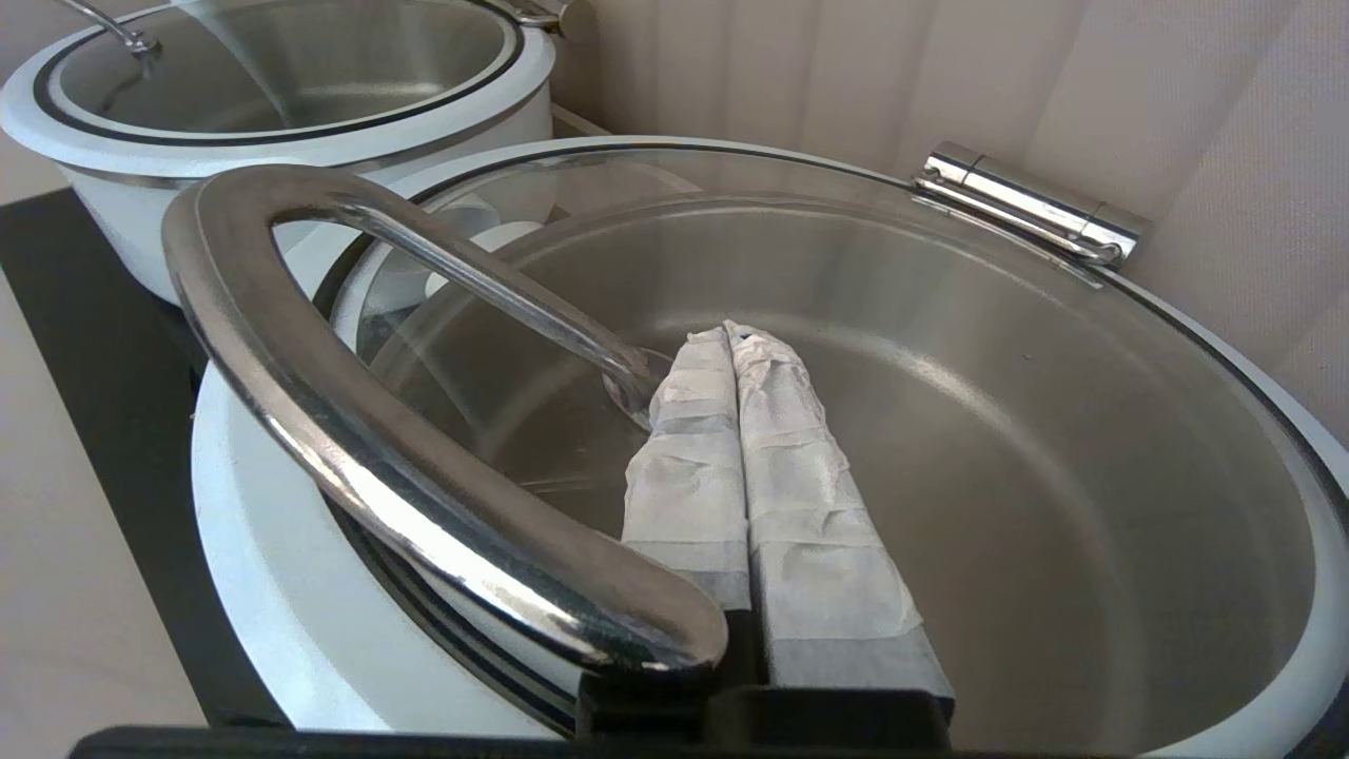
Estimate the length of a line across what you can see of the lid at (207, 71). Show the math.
Actual size ≈ 28.3 cm
Edges: (44, 71), (499, 71)
Size in pixels = 499 - 44 = 455 px
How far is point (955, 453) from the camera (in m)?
0.328
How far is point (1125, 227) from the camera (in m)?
0.307
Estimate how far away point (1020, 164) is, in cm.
36.2
